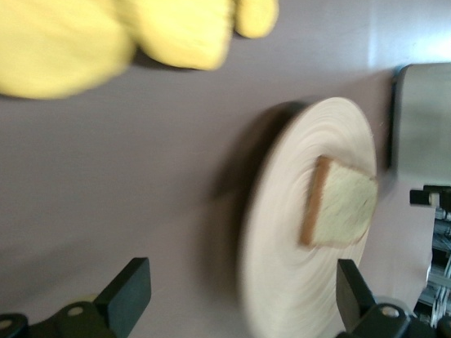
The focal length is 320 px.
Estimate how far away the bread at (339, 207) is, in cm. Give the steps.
Actual span ≈ 11.1 cm
Opposite edges: (330, 246), (350, 168)
Span in pixels = sqrt((350 - 330)^2 + (246 - 168)^2) = 81 px
Distance = focal length * actual span / span in pixels = 320 * 11.1 / 81 = 43.9 cm
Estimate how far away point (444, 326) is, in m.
0.096
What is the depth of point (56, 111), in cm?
17.9
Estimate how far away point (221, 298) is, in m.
0.311
